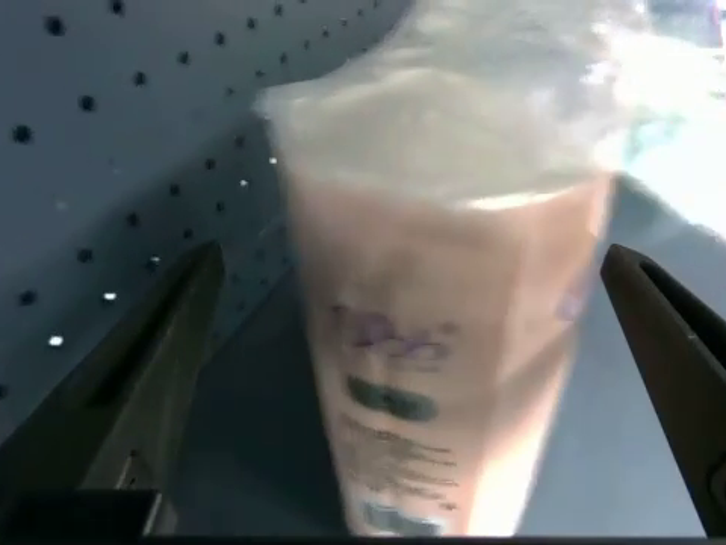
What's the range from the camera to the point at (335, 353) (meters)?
around 0.119m
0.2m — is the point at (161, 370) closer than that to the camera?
yes
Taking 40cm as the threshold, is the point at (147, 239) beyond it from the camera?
no
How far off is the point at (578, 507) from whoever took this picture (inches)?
around 8.9in
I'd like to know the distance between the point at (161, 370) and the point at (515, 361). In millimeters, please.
around 73mm
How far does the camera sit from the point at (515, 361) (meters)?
around 0.108m
